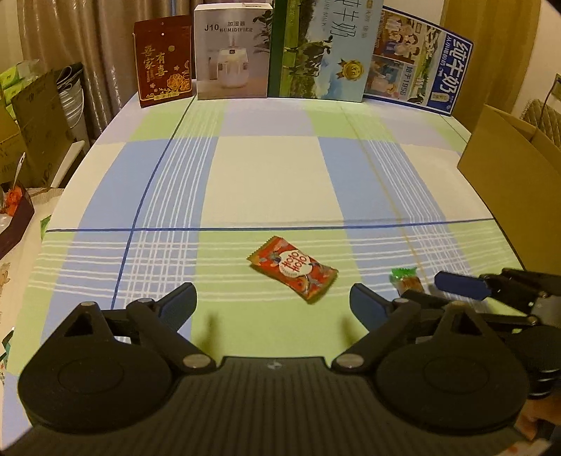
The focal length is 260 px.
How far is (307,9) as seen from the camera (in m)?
0.34

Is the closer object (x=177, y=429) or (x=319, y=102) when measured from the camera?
(x=177, y=429)

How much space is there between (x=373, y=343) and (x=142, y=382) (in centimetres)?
6.3

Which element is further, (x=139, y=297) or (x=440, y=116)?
(x=440, y=116)

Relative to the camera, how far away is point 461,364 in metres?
0.05

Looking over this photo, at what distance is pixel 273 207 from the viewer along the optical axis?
27.3cm

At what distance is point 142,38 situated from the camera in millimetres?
326

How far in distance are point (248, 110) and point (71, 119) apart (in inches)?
43.73

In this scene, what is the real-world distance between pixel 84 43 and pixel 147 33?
1.09 meters

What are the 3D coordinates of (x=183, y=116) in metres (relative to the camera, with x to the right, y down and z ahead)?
(-0.153, -0.180, 0.400)

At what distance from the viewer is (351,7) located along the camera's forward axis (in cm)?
33.3

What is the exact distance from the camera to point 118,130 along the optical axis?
366 millimetres

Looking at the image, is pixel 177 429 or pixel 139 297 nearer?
pixel 177 429

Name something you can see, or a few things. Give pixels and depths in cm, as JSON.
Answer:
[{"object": "candy", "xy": [407, 278], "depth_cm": 21.0}, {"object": "red snack packet", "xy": [293, 273], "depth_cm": 20.5}, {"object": "red gift bag", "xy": [163, 60], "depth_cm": 37.4}, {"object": "humidifier box", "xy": [231, 53], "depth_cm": 38.5}]

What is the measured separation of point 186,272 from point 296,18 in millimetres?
430

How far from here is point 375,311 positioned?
4.23 inches

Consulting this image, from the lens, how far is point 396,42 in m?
0.42

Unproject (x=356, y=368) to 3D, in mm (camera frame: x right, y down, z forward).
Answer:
(21, 37, 57)
